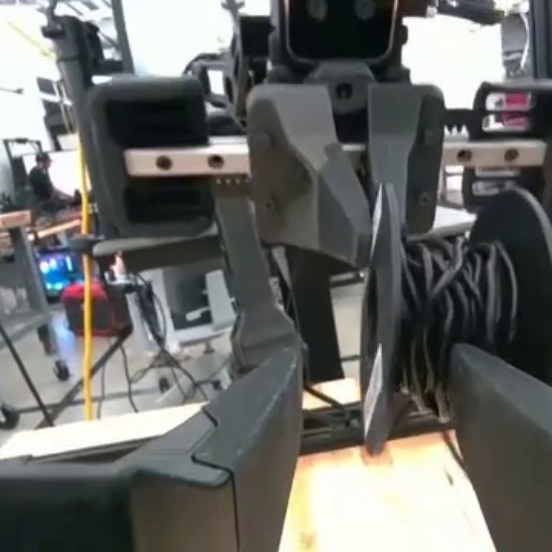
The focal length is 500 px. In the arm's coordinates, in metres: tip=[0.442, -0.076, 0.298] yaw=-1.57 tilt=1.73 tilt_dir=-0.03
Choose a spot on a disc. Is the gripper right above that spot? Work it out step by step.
Disc: pixel (511, 216)
Going straight down, the gripper lands at: (382, 368)
Error right in the picture ≈ 0.037 m
Error up in the picture ≈ 0.017 m
Picture right, in the arm's axes = (cos(yaw), sin(yaw)) = (cos(-1.57), sin(-1.57)) = (0.001, -1.000)
Picture up, in the arm's axes = (-sin(yaw), cos(yaw)) = (1.000, 0.001)
Move = error right × picture right + error up × picture up = 0.037 × (0.001, -1.000) + 0.017 × (1.000, 0.001) = (0.017, -0.037) m
Target = tip + move = (0.442, -0.076) + (0.017, -0.037) = (0.459, -0.113) m
Length of the move = √(0.017² + (-0.037)²) = 0.041 m
Lined up (within 0.02 m)? 0.041 ≥ 0.02, so no
